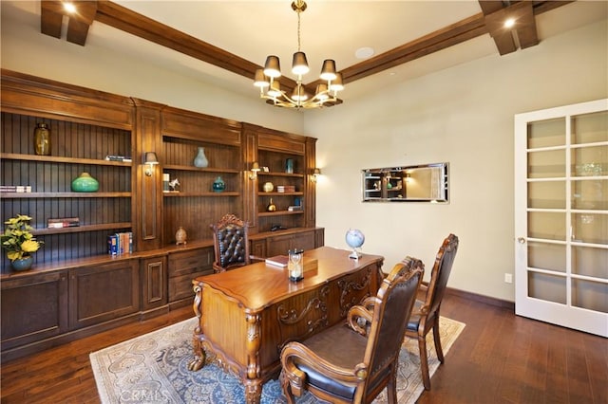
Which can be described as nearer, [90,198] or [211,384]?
[211,384]

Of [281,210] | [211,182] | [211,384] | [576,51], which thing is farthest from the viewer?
[281,210]

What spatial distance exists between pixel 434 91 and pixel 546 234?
238 centimetres

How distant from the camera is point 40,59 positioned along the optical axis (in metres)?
2.96

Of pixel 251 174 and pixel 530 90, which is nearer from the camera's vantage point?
pixel 530 90

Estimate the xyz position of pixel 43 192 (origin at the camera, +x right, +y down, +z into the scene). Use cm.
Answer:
(-278, -11, 292)

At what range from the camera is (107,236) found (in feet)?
11.0

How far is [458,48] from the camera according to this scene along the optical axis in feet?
11.1

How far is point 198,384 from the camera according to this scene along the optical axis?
6.87ft

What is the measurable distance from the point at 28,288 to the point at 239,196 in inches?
106

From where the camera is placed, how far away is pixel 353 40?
3.23m

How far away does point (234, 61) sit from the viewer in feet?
12.0

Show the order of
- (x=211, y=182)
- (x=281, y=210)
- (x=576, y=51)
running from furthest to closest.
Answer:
(x=281, y=210) → (x=211, y=182) → (x=576, y=51)

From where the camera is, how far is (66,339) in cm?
272

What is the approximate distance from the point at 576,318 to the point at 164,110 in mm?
5351

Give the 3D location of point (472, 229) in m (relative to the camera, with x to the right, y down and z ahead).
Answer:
(2.32, 0.37, 3.77)

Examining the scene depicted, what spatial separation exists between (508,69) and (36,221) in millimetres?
5783

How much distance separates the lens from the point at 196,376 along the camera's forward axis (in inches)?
86.2

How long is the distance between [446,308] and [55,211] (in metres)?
4.77

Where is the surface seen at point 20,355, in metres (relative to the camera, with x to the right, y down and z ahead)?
(-2.56, 1.39, 2.48)

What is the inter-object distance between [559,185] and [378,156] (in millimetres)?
2361

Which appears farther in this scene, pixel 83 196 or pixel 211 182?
pixel 211 182

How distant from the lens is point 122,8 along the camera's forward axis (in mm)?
2633
